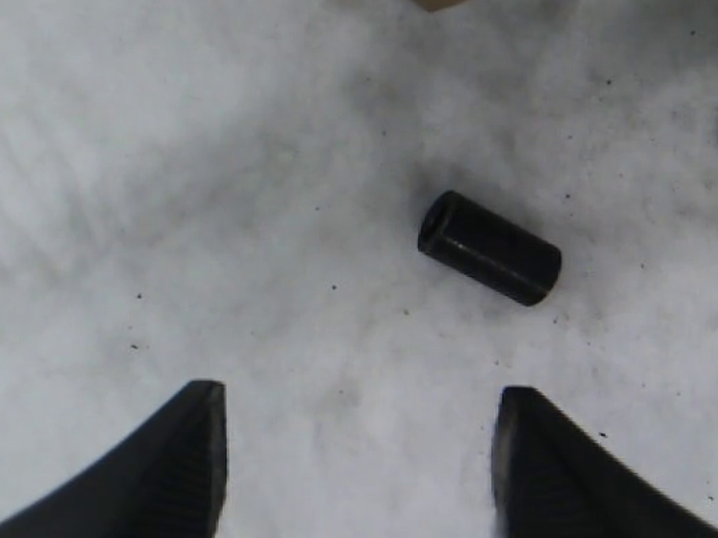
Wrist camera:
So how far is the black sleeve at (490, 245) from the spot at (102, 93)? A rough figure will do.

10 centimeters.

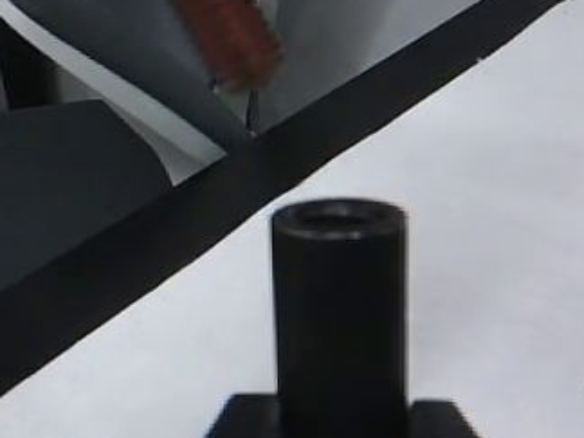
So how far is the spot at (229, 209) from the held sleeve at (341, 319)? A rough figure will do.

44 centimeters.

